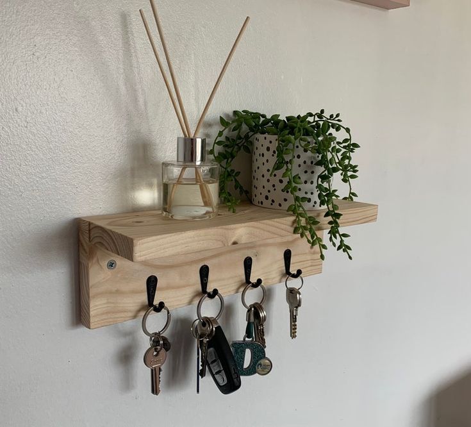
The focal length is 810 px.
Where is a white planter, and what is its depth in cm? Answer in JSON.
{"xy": [275, 182], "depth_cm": 85.6}
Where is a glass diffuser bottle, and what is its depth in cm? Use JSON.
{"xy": [190, 183], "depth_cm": 79.3}
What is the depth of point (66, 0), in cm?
75.1
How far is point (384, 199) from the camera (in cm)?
108.2
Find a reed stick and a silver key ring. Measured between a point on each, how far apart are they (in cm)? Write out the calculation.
Reed stick: pixel (162, 72), depth: about 78.4 cm
Silver key ring: pixel (146, 319), depth: about 83.3 cm
Gap across the image: about 24.6 cm
Depth gap = 83.3 - 78.4 = 4.9 cm
Straight-line distance = sqrt(gap across the image^2 + depth gap^2) = sqrt(24.6^2 + 4.9^2) = 25.1 cm
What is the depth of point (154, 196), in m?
0.832
